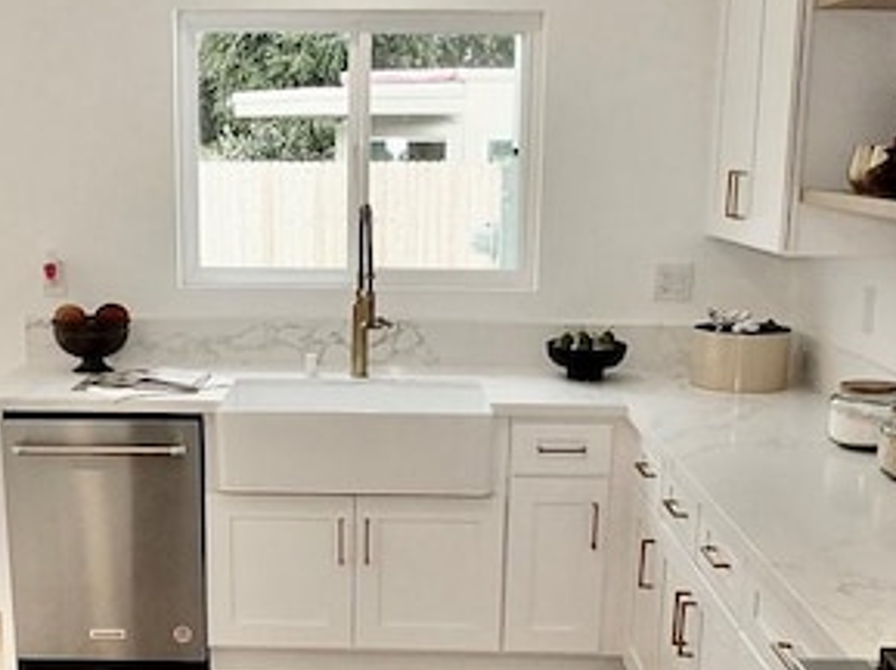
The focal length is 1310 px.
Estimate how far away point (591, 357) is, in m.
3.980
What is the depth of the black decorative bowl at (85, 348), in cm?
409.0
